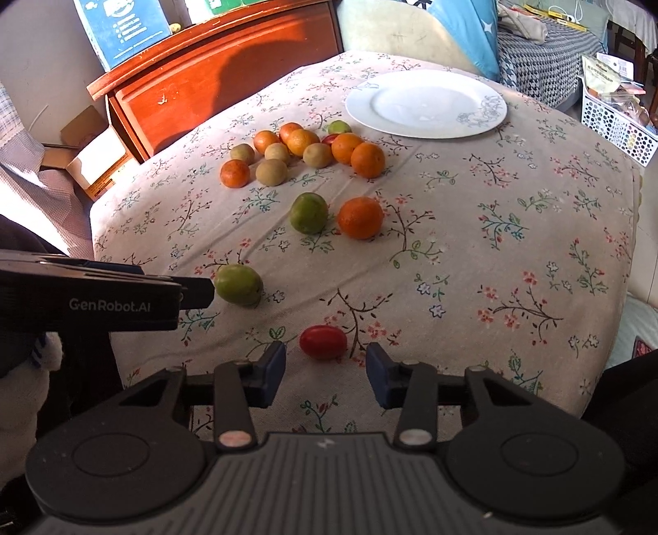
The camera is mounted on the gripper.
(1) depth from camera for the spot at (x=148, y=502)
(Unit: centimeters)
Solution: 3.4
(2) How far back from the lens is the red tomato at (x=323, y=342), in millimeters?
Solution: 169
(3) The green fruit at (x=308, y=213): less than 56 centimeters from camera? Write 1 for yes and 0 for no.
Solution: 1
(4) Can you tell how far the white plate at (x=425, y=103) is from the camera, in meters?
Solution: 0.331
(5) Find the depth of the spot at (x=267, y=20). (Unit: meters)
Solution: 0.391
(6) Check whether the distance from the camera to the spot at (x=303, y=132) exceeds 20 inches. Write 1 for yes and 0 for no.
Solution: 0
